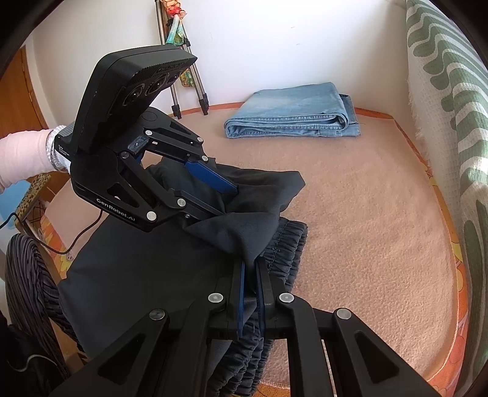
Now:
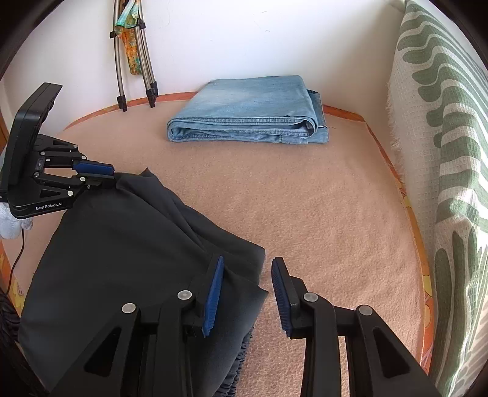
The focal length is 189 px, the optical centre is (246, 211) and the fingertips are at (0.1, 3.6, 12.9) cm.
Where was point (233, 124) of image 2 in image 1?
[280, 122]
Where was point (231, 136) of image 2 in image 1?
[279, 132]
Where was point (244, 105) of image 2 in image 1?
[288, 108]
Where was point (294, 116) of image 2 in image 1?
[328, 113]
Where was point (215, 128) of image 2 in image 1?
[265, 125]
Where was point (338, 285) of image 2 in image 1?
[372, 236]
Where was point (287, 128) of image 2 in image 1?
[323, 123]
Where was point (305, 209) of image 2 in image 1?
[341, 181]
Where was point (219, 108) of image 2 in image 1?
[268, 111]
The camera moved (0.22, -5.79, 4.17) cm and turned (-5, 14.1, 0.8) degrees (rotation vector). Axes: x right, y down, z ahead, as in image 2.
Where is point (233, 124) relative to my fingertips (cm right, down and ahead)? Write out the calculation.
In image 1: (280, 122)
Lens distortion: too large to triangulate
Depth ≈ 25.4 cm
Right of the camera ≈ -1.9 cm
Down from the camera ≈ -12.6 cm
Offset = (right, down, depth) - fingertips = (-1.9, -12.6, 25.4) - (0.1, 3.6, 12.9) = (-2.0, -16.2, 12.5) cm
Between the fingers? no
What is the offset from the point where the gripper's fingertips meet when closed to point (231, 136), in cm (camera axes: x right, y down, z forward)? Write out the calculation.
In image 1: (279, 132)
Lens distortion: too large to triangulate
Depth ≈ 26.2 cm
Right of the camera ≈ -2.2 cm
Down from the camera ≈ -11.0 cm
Offset = (right, down, depth) - fingertips = (-2.2, -11.0, 26.2) - (0.1, 3.6, 12.9) = (-2.3, -14.6, 13.3) cm
Between the fingers? no
